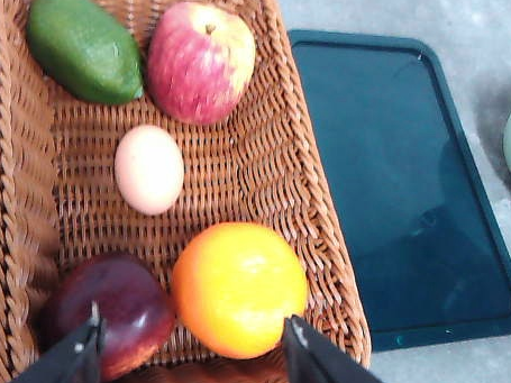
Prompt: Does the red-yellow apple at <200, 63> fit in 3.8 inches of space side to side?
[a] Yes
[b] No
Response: [a]

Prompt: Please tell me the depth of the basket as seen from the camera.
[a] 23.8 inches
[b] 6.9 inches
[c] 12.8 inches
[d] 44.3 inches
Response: [c]

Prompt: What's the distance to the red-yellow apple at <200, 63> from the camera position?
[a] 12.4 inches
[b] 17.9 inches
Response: [a]

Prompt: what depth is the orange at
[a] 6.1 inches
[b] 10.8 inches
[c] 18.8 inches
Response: [b]

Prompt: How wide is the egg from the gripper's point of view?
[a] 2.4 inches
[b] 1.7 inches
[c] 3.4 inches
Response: [b]

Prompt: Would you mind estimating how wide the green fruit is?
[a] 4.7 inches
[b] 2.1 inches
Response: [b]

